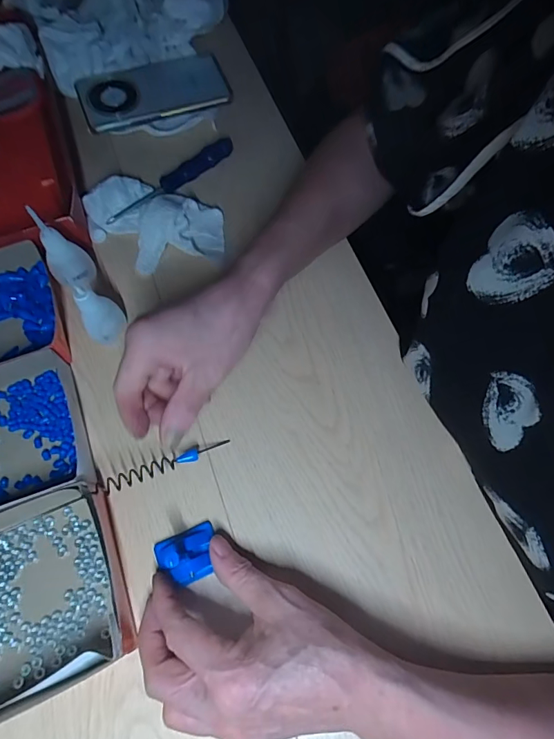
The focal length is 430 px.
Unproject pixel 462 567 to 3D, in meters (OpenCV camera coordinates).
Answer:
(0.137, 0.147, 0.317)

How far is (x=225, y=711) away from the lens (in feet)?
0.769

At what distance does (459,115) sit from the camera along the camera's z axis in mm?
266

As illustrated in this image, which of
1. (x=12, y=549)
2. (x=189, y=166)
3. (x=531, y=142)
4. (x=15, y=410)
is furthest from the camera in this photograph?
(x=189, y=166)

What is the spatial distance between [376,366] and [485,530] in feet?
0.499

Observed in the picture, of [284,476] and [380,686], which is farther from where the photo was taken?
[284,476]

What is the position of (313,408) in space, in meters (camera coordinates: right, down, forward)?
(0.031, 0.033, 0.364)

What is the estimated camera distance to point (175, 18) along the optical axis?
1.596 feet

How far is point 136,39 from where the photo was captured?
498 mm

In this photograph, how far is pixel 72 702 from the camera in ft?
0.936

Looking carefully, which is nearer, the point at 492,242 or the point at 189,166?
the point at 492,242

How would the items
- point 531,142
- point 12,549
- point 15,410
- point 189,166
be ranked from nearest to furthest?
point 531,142 < point 12,549 < point 15,410 < point 189,166

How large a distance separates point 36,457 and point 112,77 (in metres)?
0.420

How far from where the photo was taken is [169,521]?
1.073 ft

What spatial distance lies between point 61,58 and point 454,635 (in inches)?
26.52

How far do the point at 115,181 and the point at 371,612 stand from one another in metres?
0.444

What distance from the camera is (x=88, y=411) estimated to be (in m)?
0.366

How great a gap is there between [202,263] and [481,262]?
251 millimetres

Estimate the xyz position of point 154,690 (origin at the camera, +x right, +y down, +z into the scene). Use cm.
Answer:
(-7.3, 19.2, 25.6)

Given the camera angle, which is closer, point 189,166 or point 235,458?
point 235,458

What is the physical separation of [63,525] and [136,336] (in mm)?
163

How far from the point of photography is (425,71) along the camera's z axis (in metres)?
0.313

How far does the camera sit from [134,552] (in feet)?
1.041
